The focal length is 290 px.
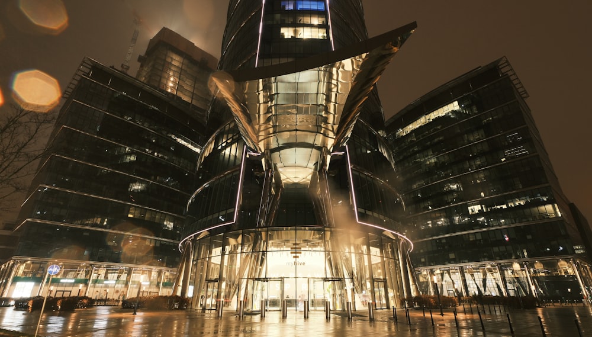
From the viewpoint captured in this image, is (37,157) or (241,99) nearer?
(37,157)

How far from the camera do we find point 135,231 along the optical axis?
54.9m

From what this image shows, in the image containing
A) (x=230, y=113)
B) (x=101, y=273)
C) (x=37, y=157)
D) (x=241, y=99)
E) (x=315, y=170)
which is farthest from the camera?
(x=101, y=273)

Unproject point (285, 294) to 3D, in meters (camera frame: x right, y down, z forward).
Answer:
(-0.93, 10.62, 24.64)

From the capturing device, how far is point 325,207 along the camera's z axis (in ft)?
92.0

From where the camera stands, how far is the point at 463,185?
204ft

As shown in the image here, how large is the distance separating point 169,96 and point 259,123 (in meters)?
55.7

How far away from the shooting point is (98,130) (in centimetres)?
5509

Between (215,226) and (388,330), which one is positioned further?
(215,226)

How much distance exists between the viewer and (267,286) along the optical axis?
24953 mm

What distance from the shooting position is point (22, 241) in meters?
43.5

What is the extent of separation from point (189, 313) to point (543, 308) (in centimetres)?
3506

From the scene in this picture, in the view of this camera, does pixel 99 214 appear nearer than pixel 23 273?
No

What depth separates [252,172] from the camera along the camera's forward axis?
31.7 meters

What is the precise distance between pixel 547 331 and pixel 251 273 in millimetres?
19630

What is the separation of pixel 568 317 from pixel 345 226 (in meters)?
16.3

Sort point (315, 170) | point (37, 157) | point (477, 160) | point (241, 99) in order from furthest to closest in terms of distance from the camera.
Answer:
point (477, 160), point (315, 170), point (241, 99), point (37, 157)

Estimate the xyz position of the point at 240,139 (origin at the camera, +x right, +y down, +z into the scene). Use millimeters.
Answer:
(-6509, -3375, 33875)

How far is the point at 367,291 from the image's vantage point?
86.7ft

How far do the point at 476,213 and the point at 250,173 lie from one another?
49.8 metres

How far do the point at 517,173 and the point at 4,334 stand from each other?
68.4m

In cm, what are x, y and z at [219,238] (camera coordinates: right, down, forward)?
(-783, 713, 2973)

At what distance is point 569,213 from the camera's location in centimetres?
5475
